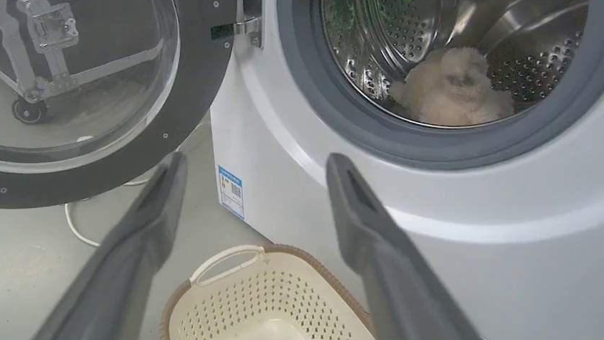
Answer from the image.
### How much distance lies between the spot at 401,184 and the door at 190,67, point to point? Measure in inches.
12.0

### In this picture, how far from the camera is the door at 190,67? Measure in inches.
16.9

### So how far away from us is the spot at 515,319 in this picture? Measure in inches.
17.0

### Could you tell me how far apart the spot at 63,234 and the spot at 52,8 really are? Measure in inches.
23.1

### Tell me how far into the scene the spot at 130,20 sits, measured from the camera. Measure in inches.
12.3

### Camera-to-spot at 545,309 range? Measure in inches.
15.8

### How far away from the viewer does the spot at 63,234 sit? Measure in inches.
27.5

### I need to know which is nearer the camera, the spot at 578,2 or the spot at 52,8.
spot at 52,8

